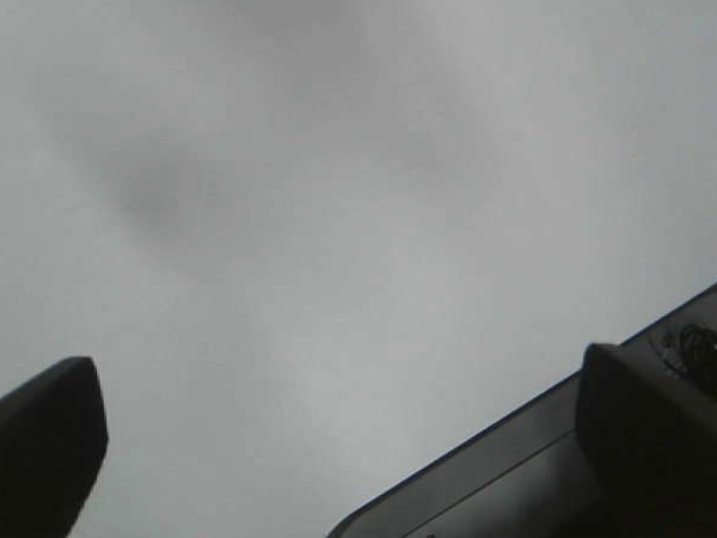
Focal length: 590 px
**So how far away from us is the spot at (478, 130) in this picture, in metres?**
0.275 m

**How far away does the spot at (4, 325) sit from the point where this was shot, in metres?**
0.260 m

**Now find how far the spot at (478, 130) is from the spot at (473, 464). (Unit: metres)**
0.358 m

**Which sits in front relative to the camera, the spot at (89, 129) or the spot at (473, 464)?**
the spot at (89, 129)

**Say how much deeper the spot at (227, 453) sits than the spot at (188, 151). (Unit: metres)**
0.039 m

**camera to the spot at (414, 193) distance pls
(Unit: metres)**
0.277 m

